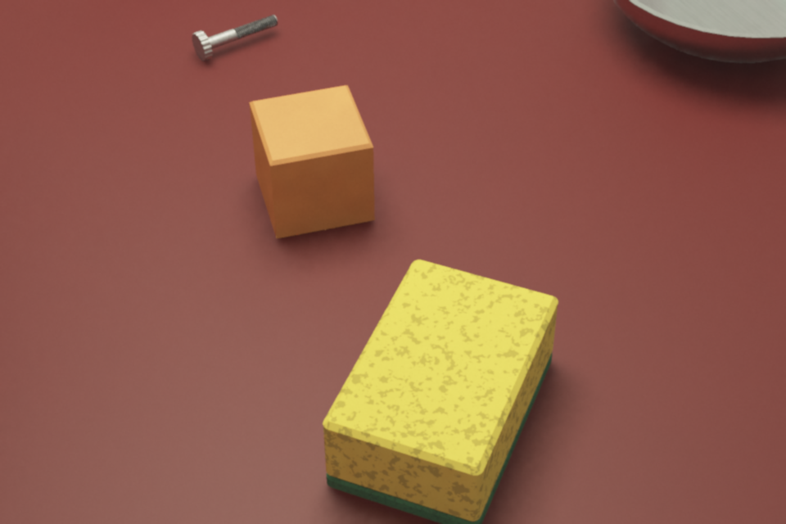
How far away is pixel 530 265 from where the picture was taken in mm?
597

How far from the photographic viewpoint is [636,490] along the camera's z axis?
514mm

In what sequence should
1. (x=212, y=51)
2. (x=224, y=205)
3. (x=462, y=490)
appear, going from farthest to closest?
(x=212, y=51) > (x=224, y=205) > (x=462, y=490)

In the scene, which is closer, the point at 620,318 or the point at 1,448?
the point at 1,448

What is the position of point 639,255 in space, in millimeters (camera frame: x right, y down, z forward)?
(103, -3, 601)

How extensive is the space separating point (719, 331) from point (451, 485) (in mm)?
147

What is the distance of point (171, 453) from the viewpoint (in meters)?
0.527

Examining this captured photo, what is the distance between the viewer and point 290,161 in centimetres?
58.0

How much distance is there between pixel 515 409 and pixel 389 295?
9.8 cm

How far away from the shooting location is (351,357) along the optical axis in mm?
560

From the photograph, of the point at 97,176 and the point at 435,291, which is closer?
the point at 435,291

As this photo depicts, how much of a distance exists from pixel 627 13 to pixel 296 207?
198mm

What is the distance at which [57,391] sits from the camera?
548 millimetres

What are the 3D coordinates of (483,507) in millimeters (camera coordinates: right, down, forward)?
(31, 85, 497)

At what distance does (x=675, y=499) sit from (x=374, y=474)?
0.109 m

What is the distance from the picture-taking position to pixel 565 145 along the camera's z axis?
2.142ft

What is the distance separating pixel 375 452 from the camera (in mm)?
489
